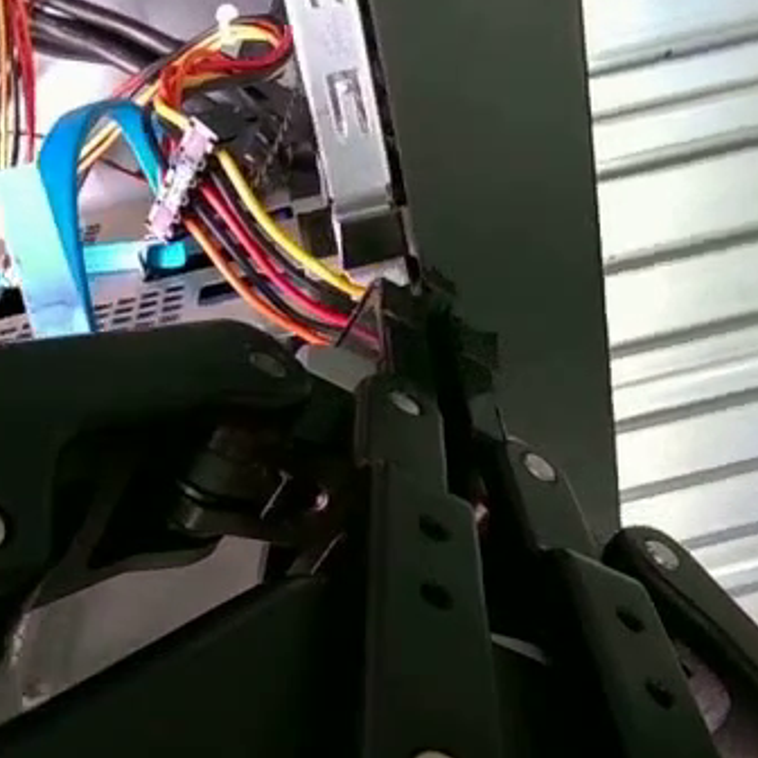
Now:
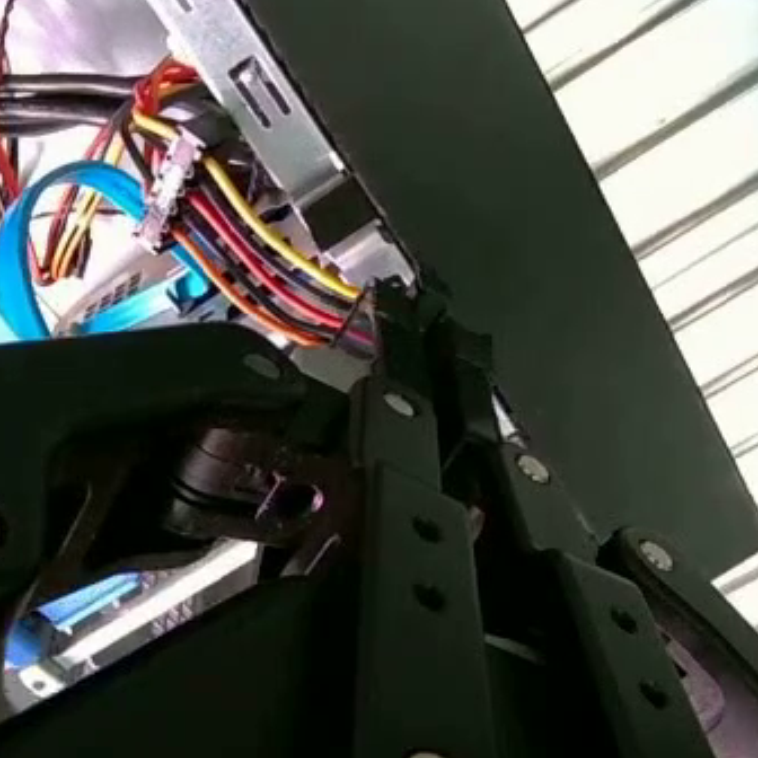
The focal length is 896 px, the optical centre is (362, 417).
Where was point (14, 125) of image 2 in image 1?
[43, 40]
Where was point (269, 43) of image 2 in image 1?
[378, 66]
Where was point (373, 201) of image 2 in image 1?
[409, 239]
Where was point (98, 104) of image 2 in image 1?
[131, 51]
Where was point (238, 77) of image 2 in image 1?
[333, 84]
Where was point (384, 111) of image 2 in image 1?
[452, 163]
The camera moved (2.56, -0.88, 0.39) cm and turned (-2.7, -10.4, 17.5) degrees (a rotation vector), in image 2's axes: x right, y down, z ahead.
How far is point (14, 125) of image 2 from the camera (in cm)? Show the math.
Match in image 1: (43, 40)
Lens distortion: small
Without the rotation = (43, 40) rotated by (2.7, 10.4, -17.5) degrees = (112, 99)
Parallax in x = 112 - 14 = 98 px
Pixels from centre = 112 - 362 = -250 px
Depth = (focal length · move right - pixels from centre · move ahead) / parallax = (896 · 2.56 - (-250) · 0.39) / 98 = (2293.76 - (-97.5)) / 98 = 2391.26 / 98 = 24.4 cm
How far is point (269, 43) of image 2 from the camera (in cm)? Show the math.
Match in image 1: (378, 66)
Lens distortion: small
Without the rotation = (378, 66) rotated by (2.7, 10.4, -17.5) degrees = (425, 0)
Parallax in x = 425 - 269 = 156 px
Pixels from centre = 425 - 362 = 63 px
Depth = (focal length · move right - pixels from centre · move ahead) / parallax = (896 · 2.56 - 63 · 0.39) / 156 = (2293.76 - 24.57) / 156 = 2269.19 / 156 = 14.5 cm
